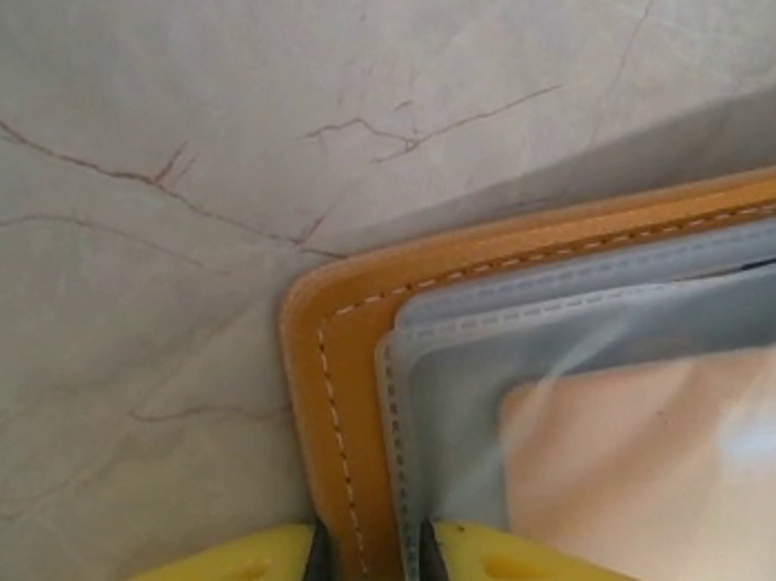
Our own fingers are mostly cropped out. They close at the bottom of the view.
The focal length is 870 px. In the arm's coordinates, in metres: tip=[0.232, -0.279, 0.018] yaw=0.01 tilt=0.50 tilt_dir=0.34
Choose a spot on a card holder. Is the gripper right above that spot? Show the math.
Card holder: pixel (331, 371)
Spot straight below the gripper: (376, 567)
Error right in the image ≈ -0.005 m
Error up in the image ≈ 0.025 m
Image right, in the arm's axes = (cos(yaw), sin(yaw)) = (cos(0.01), sin(0.01)) = (1.000, 0.010)
Image up, in the arm's axes = (-sin(yaw), cos(yaw)) = (-0.010, 1.000)
Move = error right * image right + error up * image up = -0.005 * (1.000, 0.010) + 0.025 * (-0.010, 1.000) = (-0.005, 0.025) m
New position = tip + move = (0.232, -0.279) + (-0.005, 0.025) = (0.227, -0.254) m
Distance to move = sqrt((-0.005)^2 + 0.025^2) = 0.025 m
Lined up (within 0.02 m)? 0.025 >= 0.02, so no
